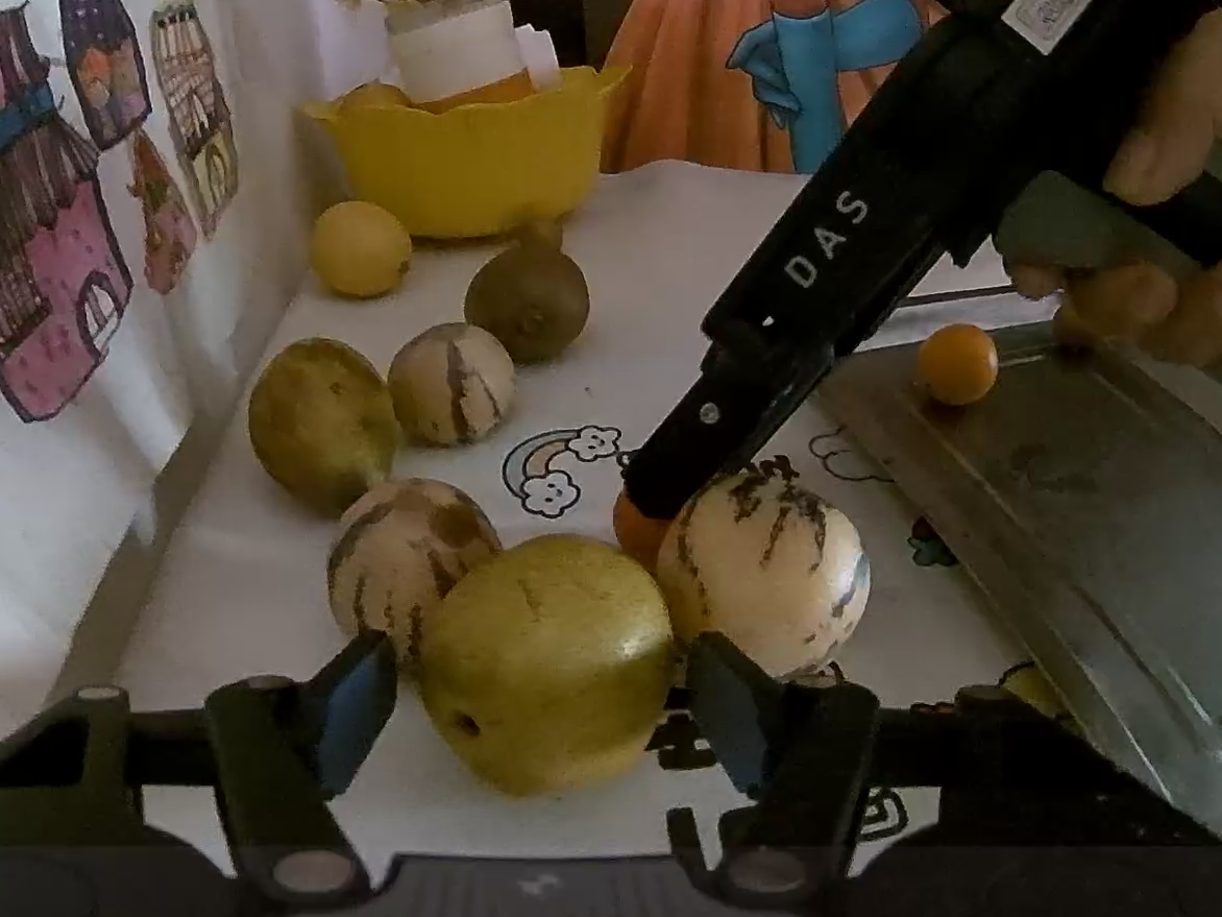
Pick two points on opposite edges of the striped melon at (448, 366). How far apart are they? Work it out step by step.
Actual size ≈ 4.4 cm
Endpoints: (438, 325), (467, 442)
Size in the image = √((467 − 438)² + (442 − 325)²) = 121 px
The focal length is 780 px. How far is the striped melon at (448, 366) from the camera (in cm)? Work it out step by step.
Depth = focal length × actual size / size in the image = 780 × 4.4 / 121 = 28.4 cm
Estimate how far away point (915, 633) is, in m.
0.196
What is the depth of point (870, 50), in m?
0.753
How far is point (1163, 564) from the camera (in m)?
0.200
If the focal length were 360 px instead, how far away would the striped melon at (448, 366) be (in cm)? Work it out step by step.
Depth = focal length × actual size / size in the image = 360 × 4.4 / 121 = 13.1 cm
